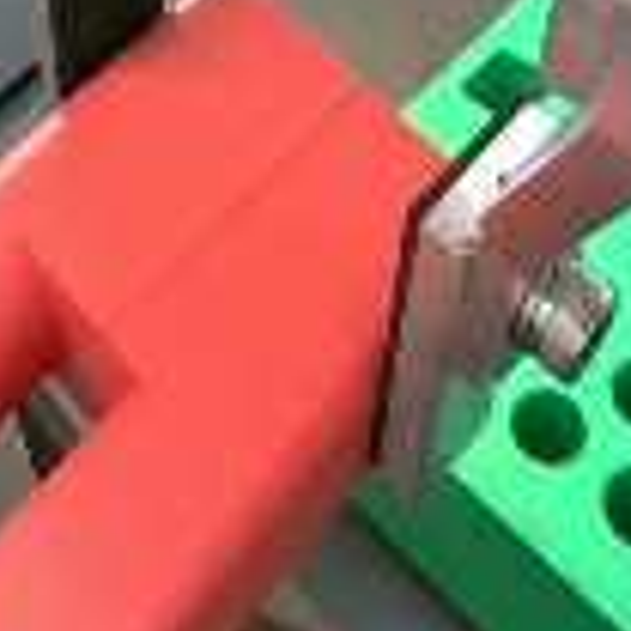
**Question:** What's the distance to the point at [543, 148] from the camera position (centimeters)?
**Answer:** Approximately 11 centimeters.

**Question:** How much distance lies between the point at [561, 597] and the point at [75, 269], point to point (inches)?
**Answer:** Approximately 7 inches.

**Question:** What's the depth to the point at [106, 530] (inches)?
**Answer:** Approximately 5 inches.

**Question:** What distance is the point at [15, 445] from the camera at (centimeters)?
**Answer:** Approximately 35 centimeters.

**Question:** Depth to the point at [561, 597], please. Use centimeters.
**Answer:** Approximately 27 centimeters.

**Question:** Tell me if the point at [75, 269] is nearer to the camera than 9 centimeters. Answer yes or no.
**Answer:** No.

